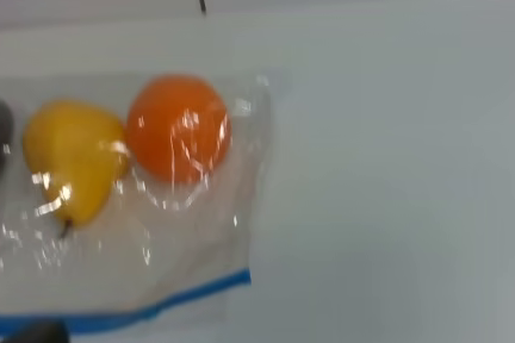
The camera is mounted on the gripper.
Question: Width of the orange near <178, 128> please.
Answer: 7.5 cm

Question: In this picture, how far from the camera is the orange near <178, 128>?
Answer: 50.1 cm

